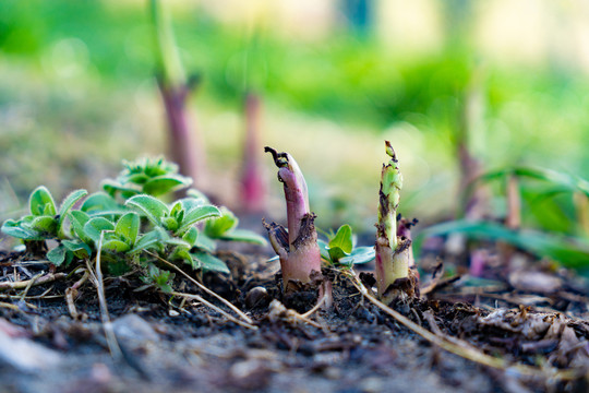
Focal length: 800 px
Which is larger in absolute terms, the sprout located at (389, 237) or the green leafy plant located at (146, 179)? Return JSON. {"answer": "sprout"}
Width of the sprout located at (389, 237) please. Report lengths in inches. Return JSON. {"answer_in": 0.5}
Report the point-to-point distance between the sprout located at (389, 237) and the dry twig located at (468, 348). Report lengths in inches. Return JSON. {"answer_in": 2.1}
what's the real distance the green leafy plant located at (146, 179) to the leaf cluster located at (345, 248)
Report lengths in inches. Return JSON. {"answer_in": 3.8}
